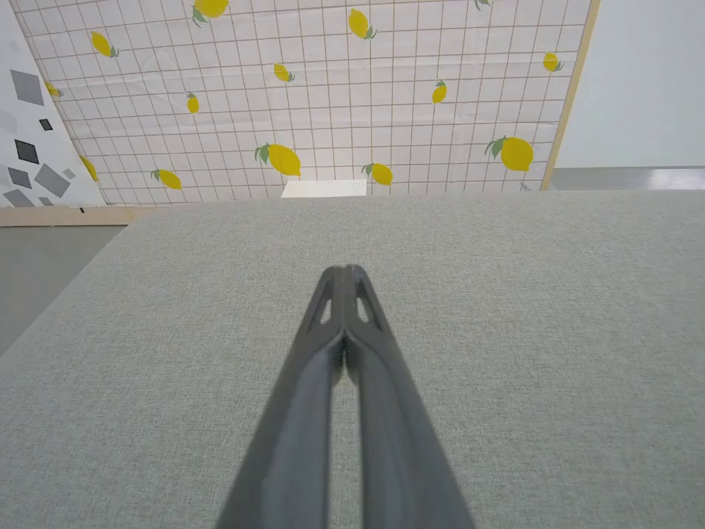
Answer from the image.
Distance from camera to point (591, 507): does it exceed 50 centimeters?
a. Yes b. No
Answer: b. No
